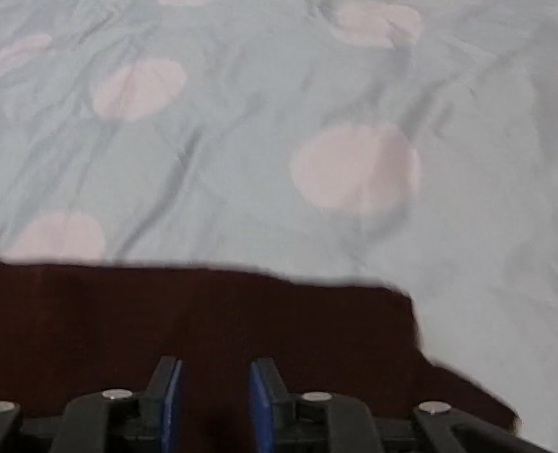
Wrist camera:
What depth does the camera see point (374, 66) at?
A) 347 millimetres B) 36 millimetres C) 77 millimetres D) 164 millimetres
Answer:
A)
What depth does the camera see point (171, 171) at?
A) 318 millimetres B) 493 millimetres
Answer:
A)
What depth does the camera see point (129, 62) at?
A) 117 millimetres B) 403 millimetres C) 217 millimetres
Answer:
B)
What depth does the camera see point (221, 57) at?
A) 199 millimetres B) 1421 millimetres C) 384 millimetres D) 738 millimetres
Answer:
C)
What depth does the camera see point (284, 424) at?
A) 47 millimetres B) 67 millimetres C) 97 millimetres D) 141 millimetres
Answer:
C)
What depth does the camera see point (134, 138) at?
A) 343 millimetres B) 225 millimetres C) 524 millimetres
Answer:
A)
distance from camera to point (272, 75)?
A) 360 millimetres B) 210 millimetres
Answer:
A)
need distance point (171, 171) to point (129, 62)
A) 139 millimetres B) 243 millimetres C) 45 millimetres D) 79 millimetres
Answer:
A)
